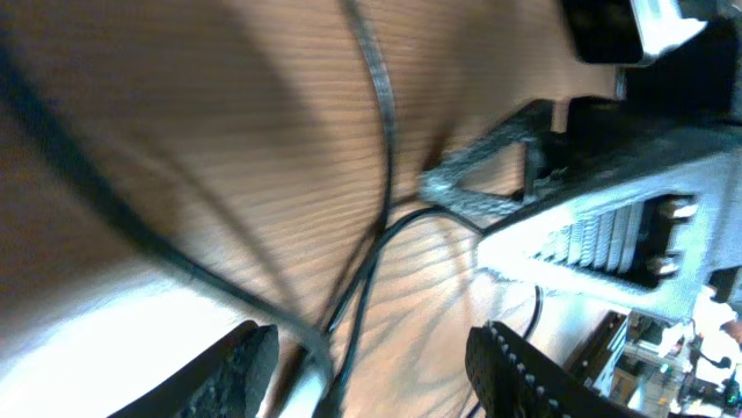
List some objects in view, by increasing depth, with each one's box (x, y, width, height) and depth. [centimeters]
1. black cable: [0, 34, 333, 347], 8.8 cm
2. black cable: [325, 0, 72, 334], 14.8 cm

